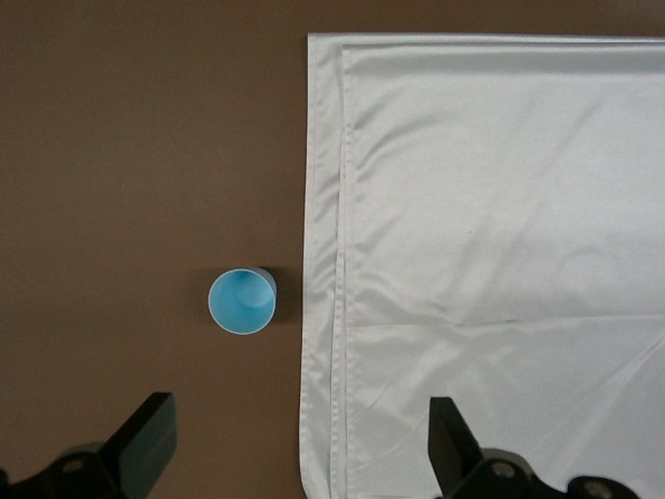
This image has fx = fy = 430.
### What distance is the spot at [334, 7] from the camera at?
53.2 centimeters.

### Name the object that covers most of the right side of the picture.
A folded white cloth

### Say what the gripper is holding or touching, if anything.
Nothing

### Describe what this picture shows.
A light blue cup stands on a brown surface to the left of a folded white cloth, with two black gripper fingers visible at the bottom edge.

